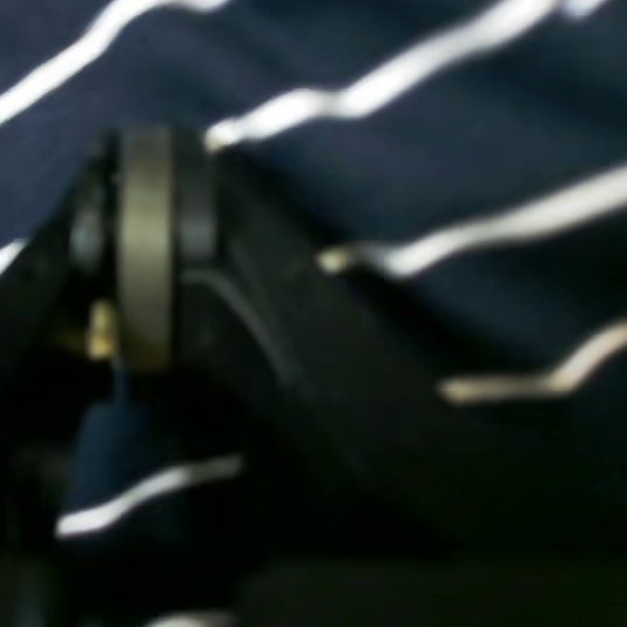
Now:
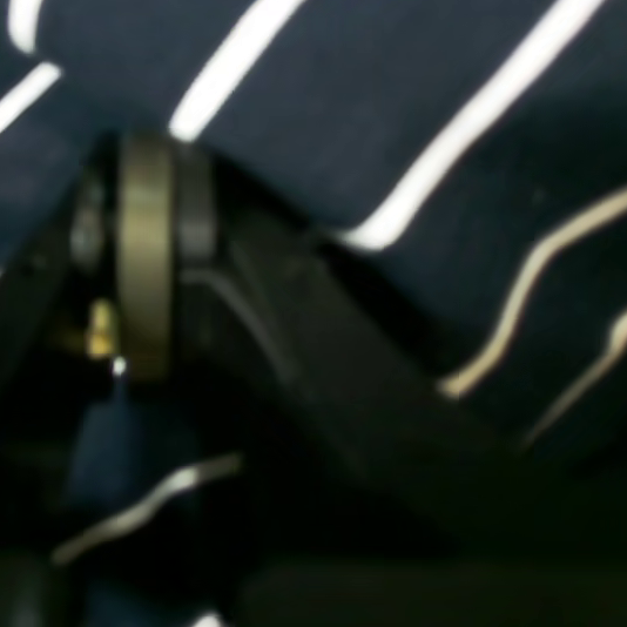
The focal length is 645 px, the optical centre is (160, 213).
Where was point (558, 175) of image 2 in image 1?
moved
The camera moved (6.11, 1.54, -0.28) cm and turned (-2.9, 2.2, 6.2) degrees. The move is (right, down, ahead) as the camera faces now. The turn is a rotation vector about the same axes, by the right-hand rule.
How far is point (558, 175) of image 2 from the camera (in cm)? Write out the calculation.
Same point in image 1: it moved, so can't triangulate
Depth by eye ≈ 8.7 cm
